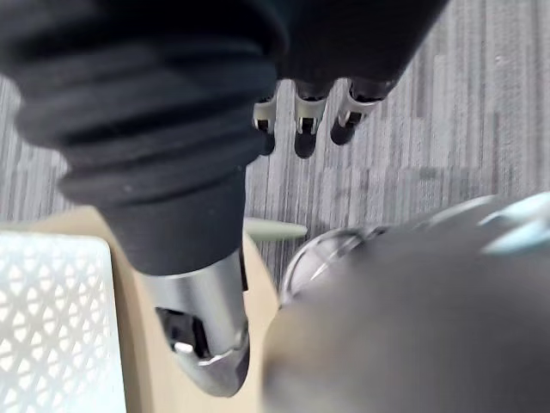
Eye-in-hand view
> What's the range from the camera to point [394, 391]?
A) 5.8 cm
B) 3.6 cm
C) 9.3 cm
C
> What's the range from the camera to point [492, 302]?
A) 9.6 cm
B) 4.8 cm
A
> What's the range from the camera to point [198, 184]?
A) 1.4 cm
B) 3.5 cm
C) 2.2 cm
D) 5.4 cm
D
